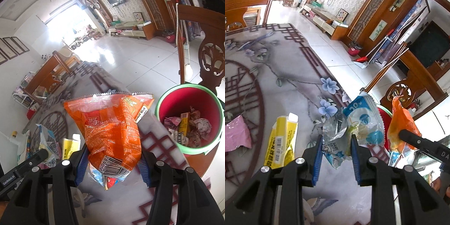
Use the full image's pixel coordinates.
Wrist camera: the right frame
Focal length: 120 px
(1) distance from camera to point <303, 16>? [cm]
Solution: 254.9 cm.
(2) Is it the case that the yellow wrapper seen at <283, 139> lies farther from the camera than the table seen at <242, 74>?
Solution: No
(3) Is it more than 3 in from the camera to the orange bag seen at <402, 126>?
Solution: Yes
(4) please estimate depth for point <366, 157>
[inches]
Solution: Close to 3.4 in.
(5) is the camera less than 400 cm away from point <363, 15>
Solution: Yes
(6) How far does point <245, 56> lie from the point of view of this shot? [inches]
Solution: About 10.5 in from the camera.
